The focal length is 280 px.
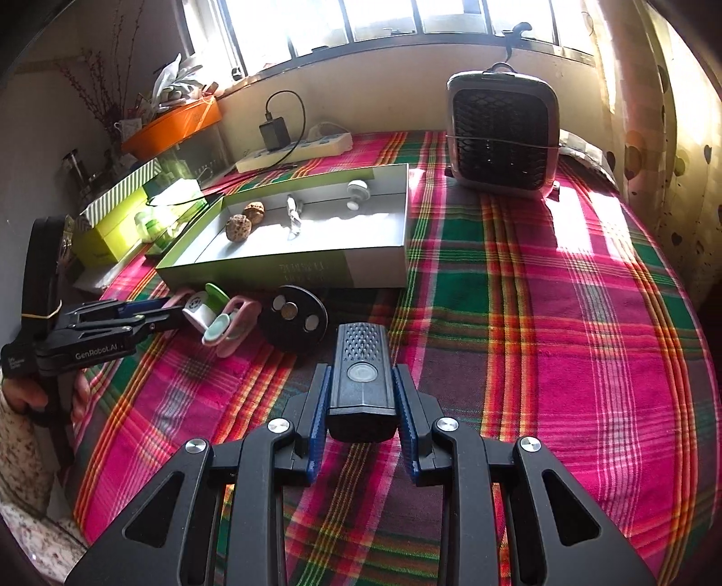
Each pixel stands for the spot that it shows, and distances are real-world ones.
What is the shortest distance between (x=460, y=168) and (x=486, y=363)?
0.212 m

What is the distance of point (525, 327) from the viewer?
0.490 feet

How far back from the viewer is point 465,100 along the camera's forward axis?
0.198 meters

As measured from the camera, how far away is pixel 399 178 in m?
0.269

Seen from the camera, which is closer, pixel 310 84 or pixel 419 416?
pixel 419 416

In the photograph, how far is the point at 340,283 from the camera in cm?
19.7

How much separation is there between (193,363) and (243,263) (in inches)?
3.43

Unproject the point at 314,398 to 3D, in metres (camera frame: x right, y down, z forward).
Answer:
(-0.015, 0.034, 0.092)

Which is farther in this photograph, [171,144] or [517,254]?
[171,144]

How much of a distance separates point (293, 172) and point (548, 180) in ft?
1.233

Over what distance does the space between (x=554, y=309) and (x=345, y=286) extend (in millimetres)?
148

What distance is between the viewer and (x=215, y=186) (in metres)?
0.518

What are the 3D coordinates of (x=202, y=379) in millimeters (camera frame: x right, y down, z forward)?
(-112, 55, 171)

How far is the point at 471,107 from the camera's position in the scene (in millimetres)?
200

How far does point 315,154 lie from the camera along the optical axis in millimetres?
454

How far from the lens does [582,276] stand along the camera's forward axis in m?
0.163

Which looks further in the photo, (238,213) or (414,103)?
(414,103)

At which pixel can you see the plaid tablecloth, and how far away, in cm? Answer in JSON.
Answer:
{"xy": [564, 338], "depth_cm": 13.6}
